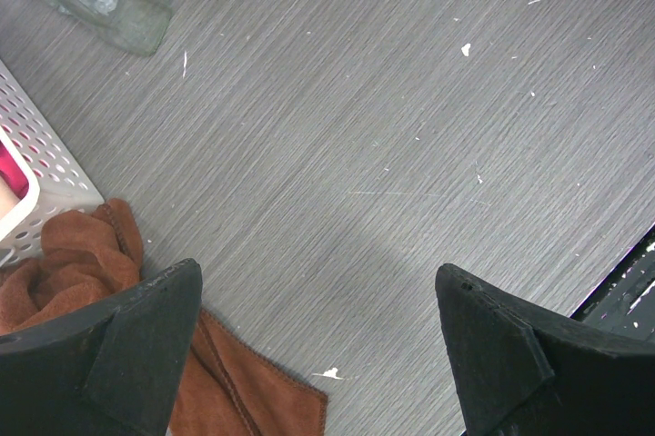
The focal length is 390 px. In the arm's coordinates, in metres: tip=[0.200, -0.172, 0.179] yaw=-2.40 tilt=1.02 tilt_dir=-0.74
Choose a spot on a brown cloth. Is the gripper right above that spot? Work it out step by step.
Brown cloth: pixel (239, 399)
Where the gripper would land: (350, 271)
Error right in the image ≈ -0.084 m
Error up in the image ≈ -0.096 m
Image right, in the arm's axes = (cos(yaw), sin(yaw)) = (cos(-2.40), sin(-2.40)) = (-0.737, -0.675)
Image up, in the arm's axes = (-sin(yaw), cos(yaw)) = (0.675, -0.737)
Move = error right * image right + error up * image up = -0.084 * (-0.737, -0.675) + (-0.096) * (0.675, -0.737) = (-0.003, 0.127) m
Target = tip + move = (0.200, -0.172) + (-0.003, 0.127) = (0.197, -0.045) m
Length of the move = sqrt((-0.003)^2 + 0.127^2) = 0.127 m
Lined up (within 0.02 m)? 0.127 >= 0.02, so no
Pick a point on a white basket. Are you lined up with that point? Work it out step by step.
White basket: pixel (62, 190)
Where the gripper would land: (350, 271)
Error right in the image ≈ -0.213 m
Error up in the image ≈ 0.061 m
Image right, in the arm's axes = (cos(yaw), sin(yaw)) = (cos(-2.40), sin(-2.40)) = (-0.737, -0.675)
Image up, in the arm's axes = (-sin(yaw), cos(yaw)) = (0.675, -0.737)
Move = error right * image right + error up * image up = -0.213 * (-0.737, -0.675) + 0.061 * (0.675, -0.737) = (0.198, 0.099) m
Target = tip + move = (0.200, -0.172) + (0.198, 0.099) = (0.398, -0.073) m
Length of the move = sqrt(0.198^2 + 0.099^2) = 0.221 m
Lined up (within 0.02 m)? 0.221 >= 0.02, so no
